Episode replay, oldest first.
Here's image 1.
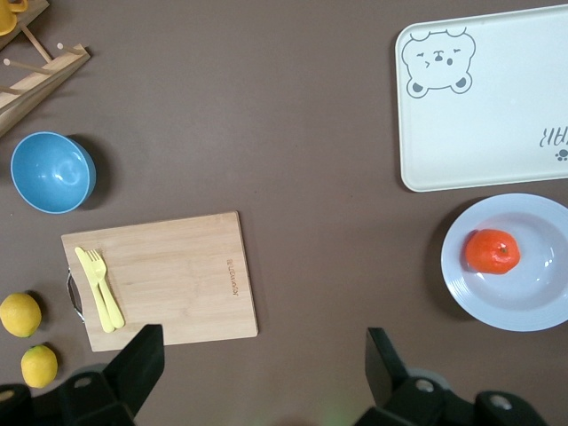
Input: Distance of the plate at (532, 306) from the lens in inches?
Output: Maybe 23.9 inches.
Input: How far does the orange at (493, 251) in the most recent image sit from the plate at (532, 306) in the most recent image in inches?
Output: It's about 6.1 inches.
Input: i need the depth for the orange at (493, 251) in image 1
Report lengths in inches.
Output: Close to 21.8 inches.
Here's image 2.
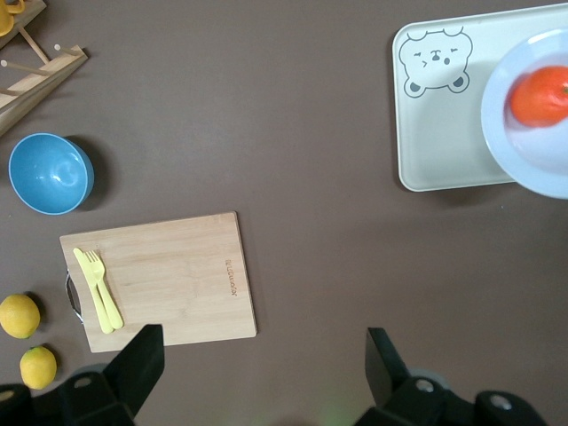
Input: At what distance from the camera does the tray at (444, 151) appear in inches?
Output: 22.6 inches from the camera.
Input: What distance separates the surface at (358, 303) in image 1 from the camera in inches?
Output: 25.0 inches from the camera.
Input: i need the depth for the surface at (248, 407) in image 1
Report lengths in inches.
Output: I'd say 27.0 inches.
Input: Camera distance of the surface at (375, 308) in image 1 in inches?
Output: I'd say 25.0 inches.
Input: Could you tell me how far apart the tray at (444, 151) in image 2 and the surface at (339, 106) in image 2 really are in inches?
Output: Around 7.5 inches, point to point.
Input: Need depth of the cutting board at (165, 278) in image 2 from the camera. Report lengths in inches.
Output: Roughly 24.7 inches.
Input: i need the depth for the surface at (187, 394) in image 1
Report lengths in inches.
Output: Its depth is about 27.0 inches.
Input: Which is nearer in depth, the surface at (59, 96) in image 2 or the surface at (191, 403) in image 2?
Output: the surface at (59, 96) in image 2
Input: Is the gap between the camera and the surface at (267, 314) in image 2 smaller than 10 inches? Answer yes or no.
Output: No.
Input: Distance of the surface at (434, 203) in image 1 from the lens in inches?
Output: It's 23.5 inches away.
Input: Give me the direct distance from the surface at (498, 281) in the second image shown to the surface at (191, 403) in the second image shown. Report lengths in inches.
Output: Straight line: 24.9 inches.
